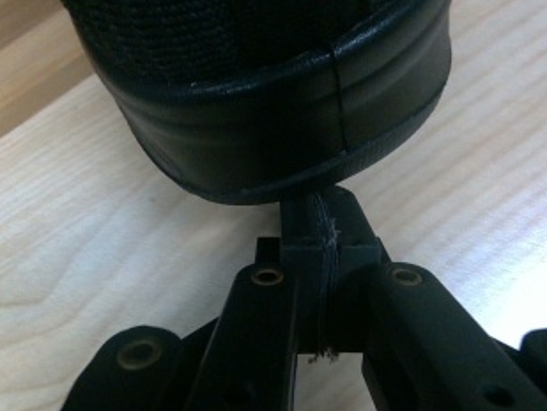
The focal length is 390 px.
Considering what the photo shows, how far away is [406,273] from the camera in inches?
2.88

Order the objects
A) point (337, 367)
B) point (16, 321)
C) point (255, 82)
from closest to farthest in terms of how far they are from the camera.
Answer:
1. point (255, 82)
2. point (337, 367)
3. point (16, 321)

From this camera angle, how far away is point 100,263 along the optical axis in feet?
0.393

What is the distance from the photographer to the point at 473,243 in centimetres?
10.5

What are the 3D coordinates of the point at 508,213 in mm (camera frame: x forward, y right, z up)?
(105, 65, -2)

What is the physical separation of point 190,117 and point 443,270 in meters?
0.081

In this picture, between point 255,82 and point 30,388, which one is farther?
point 30,388

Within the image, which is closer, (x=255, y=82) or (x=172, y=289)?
(x=255, y=82)

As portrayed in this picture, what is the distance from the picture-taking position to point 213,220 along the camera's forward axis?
11.8cm

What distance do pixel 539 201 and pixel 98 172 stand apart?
13.3 cm

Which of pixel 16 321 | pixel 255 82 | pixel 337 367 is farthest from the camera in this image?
pixel 16 321

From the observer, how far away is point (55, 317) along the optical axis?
118mm

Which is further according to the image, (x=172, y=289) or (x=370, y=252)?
(x=172, y=289)

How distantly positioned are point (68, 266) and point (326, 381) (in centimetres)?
8.5

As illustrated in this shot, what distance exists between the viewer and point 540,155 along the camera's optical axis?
107 millimetres

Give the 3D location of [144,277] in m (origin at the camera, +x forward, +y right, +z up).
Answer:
(0.117, -0.039, -0.022)

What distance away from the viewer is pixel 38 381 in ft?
0.376

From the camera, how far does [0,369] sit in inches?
4.61

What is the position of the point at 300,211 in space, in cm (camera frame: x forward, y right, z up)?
(8.7, 0.6, -0.1)

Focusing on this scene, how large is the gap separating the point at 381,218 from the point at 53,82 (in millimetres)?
116

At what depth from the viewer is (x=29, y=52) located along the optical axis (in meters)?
0.129

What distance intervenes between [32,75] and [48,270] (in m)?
0.064
